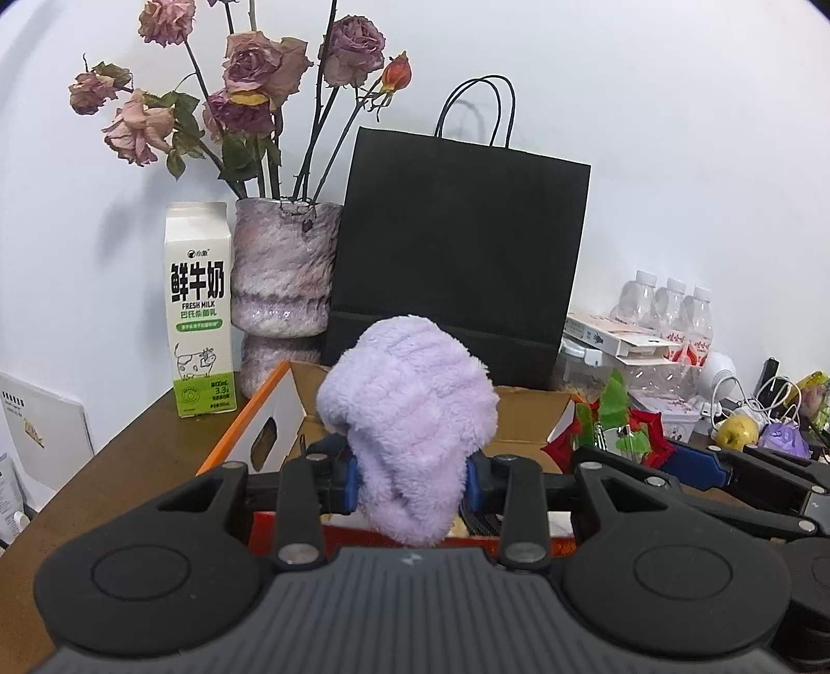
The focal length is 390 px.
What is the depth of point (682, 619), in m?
0.035
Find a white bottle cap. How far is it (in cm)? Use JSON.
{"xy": [649, 279], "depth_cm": 46.4}
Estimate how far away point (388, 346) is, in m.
0.131
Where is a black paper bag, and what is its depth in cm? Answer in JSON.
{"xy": [459, 235], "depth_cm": 37.9}
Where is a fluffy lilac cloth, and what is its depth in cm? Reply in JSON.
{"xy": [413, 403], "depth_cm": 11.3}
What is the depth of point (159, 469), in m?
0.287
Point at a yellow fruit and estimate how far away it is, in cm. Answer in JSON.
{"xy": [739, 431], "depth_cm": 39.0}
